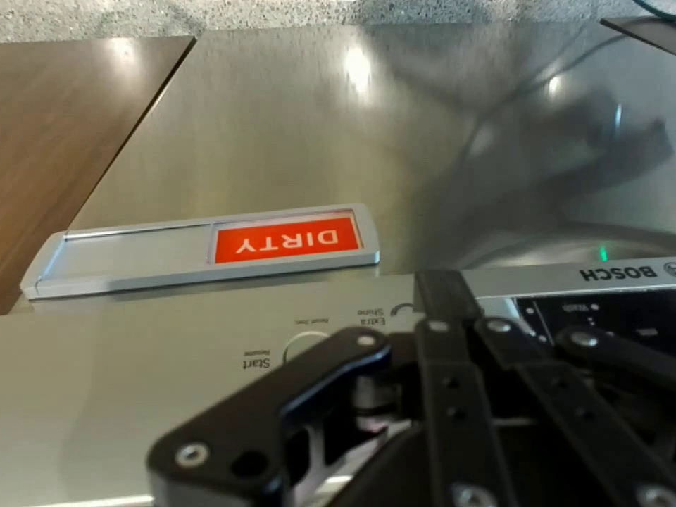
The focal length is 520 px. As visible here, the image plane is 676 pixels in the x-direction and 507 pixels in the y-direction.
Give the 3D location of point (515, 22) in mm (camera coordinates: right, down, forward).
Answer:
(276, -360, 805)

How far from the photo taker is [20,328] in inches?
9.14

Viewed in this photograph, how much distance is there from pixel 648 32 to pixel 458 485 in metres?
0.854

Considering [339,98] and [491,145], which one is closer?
[491,145]

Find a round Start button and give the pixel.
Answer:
[303,342]

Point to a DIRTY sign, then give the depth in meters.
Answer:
[286,241], 0.278 meters

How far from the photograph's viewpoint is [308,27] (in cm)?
80.4

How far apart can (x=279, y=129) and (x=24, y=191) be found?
20.3 centimetres

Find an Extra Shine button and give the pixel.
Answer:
[402, 308]

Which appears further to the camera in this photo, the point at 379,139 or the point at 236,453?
the point at 379,139

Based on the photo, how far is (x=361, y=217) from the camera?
295 millimetres

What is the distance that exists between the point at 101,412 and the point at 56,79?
533 millimetres

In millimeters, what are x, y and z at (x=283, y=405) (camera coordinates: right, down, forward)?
(-10, 29, 97)

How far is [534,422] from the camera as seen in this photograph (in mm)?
94

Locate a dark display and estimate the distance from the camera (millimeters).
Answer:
(655,327), 214 millimeters

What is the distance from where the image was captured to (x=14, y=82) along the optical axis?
1.961ft

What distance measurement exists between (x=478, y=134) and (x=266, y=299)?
0.283 meters

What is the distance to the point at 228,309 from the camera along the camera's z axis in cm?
23.1

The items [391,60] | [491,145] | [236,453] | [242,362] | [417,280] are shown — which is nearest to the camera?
[236,453]

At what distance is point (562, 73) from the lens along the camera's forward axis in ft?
1.901

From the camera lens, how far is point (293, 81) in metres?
0.569
